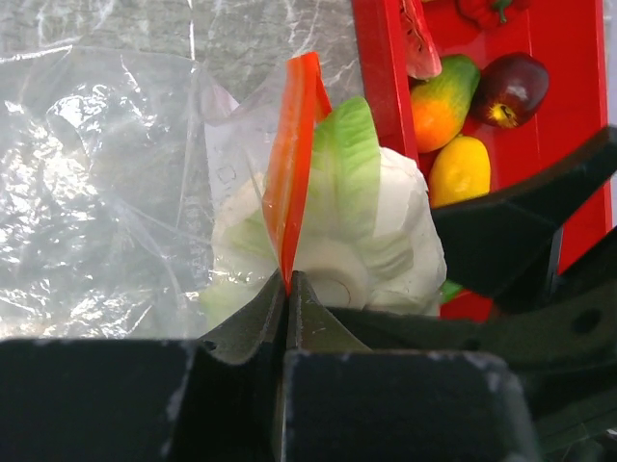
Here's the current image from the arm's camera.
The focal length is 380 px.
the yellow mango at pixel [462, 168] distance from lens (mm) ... 380
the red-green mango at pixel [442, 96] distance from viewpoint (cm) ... 35.5
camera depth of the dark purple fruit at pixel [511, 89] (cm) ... 38.2
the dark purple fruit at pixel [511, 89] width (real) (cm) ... 6.6
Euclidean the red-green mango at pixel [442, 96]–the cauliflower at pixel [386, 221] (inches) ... 10.1
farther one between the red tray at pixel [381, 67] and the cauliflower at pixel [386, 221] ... red tray
